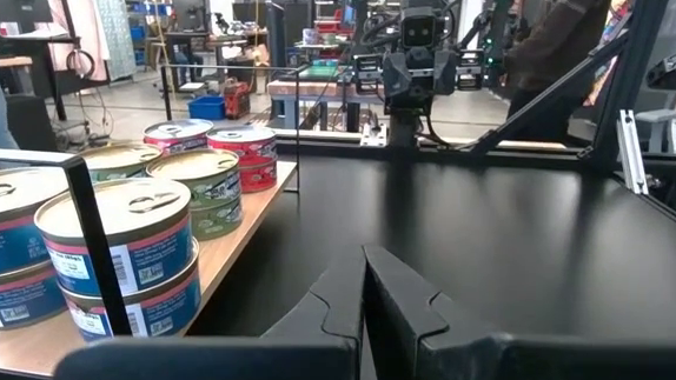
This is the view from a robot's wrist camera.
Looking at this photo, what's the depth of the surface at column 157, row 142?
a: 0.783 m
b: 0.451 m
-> b
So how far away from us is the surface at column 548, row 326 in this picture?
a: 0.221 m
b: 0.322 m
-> b
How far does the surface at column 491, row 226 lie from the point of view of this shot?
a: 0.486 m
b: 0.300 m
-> a
